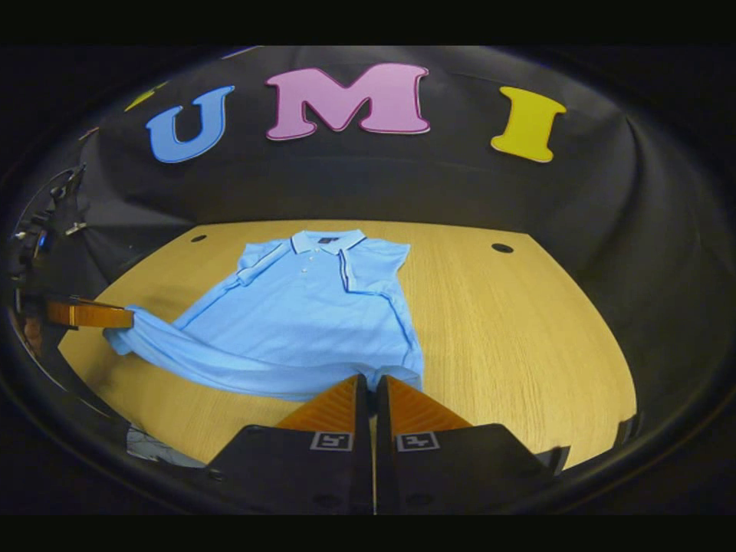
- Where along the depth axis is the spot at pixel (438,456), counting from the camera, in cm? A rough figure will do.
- 5 cm
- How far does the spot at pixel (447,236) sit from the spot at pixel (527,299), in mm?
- 301 mm
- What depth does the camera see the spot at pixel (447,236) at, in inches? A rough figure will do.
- 24 in
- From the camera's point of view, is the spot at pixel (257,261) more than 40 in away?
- nope
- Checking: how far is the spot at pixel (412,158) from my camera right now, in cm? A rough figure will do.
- 50 cm
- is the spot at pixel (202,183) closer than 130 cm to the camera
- yep
